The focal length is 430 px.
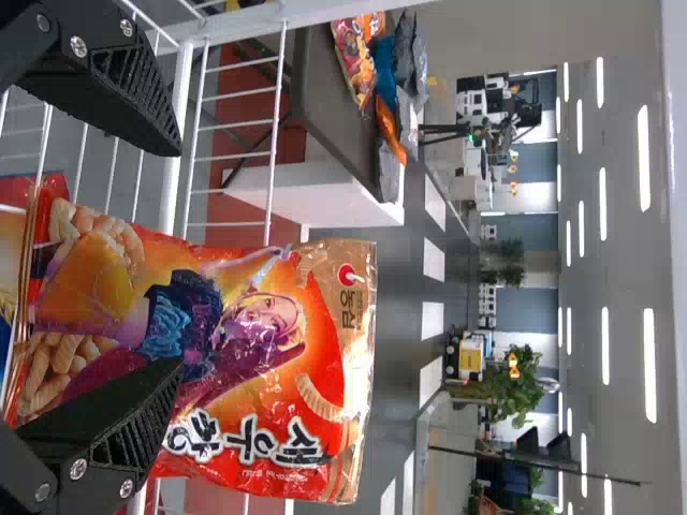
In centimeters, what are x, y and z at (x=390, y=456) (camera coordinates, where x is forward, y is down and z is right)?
(445.4, 213.8, 44.3)

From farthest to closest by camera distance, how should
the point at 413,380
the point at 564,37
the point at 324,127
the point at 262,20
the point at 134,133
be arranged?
the point at 413,380 > the point at 564,37 > the point at 324,127 > the point at 262,20 > the point at 134,133

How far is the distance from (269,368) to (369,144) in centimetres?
121.5

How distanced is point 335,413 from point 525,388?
798.9 cm

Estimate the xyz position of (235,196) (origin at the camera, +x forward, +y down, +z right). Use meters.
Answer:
(1.940, -0.268, -0.516)

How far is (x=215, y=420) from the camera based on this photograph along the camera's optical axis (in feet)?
0.78

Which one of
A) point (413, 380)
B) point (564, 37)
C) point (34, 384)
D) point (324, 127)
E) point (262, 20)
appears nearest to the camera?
point (34, 384)

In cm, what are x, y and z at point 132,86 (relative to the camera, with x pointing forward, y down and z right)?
(12.6, -5.1, -6.5)

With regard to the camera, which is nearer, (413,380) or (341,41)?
(341,41)

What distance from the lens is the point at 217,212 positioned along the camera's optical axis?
1885 millimetres

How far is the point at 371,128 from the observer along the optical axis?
4.520 feet

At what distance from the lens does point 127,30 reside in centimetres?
12.2

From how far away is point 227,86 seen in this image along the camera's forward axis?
1.87 meters

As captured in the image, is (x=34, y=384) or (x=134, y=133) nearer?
(x=134, y=133)

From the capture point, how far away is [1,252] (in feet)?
0.79

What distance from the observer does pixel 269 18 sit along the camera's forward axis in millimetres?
329

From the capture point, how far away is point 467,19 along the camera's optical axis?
1743mm

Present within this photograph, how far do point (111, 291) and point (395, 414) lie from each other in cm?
477.0

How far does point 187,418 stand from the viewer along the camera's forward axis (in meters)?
0.23

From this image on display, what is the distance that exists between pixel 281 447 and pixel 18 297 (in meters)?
0.18

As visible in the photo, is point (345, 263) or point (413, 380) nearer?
point (345, 263)

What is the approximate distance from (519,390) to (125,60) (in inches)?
319.41

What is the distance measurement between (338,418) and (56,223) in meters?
0.20
